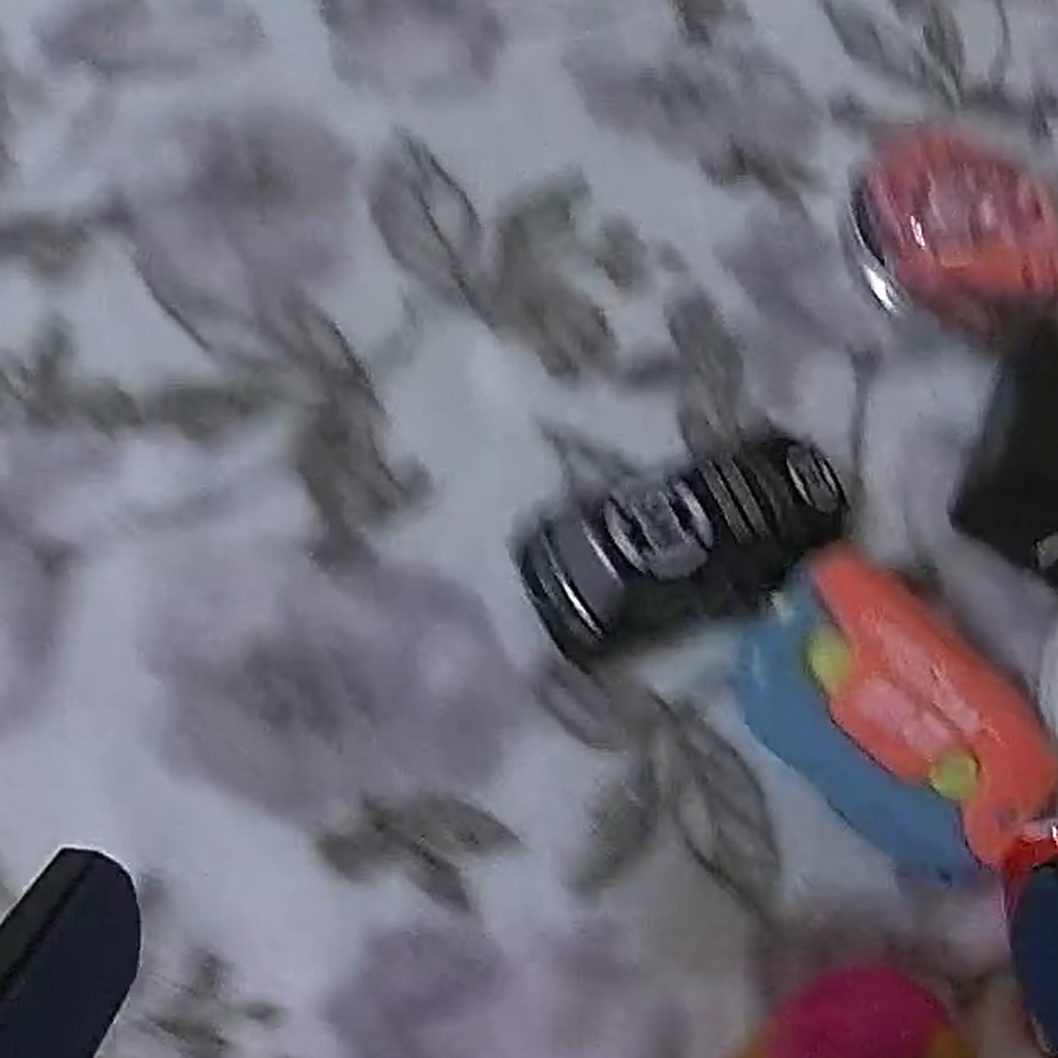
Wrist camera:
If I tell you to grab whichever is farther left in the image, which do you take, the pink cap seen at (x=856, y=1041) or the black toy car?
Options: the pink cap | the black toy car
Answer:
the black toy car
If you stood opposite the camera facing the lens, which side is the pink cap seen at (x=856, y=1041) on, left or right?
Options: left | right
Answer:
left
